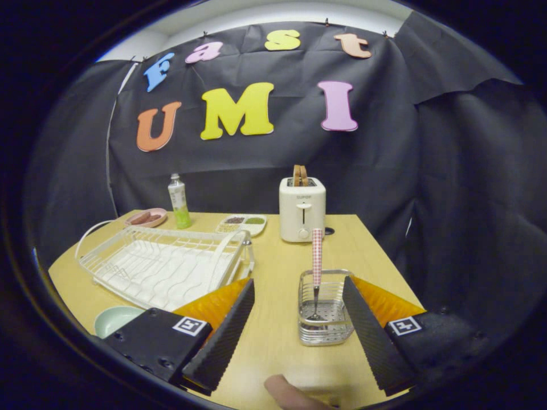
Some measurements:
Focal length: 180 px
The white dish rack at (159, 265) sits 35.9 centimeters from the camera.
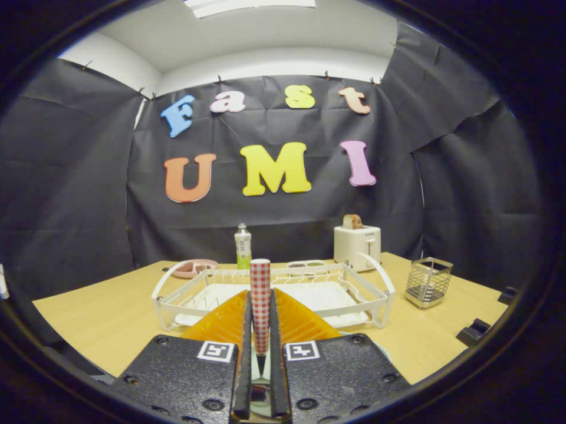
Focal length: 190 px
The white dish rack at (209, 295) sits 41.0 centimeters from the camera.
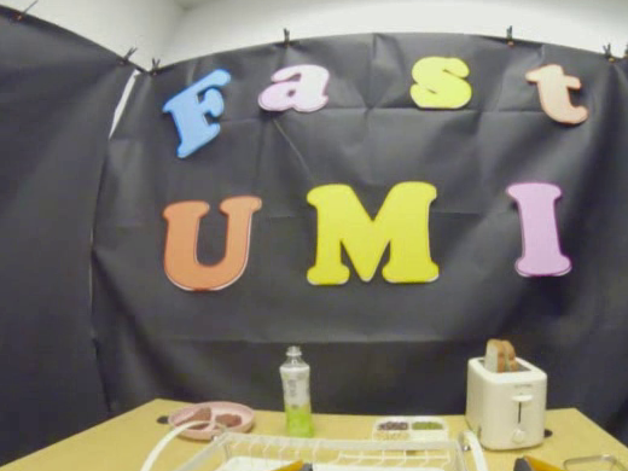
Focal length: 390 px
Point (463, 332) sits 91.3 centimeters from the camera.
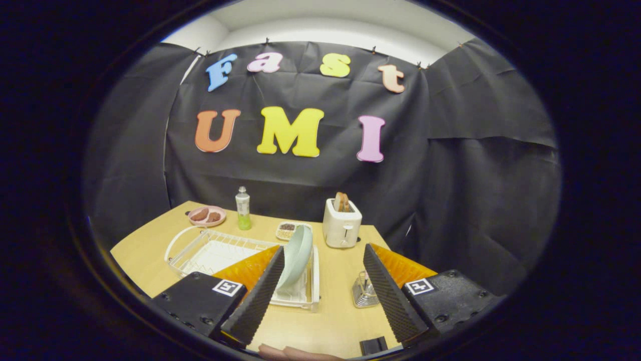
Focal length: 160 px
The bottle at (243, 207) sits 62.3 centimeters from the camera.
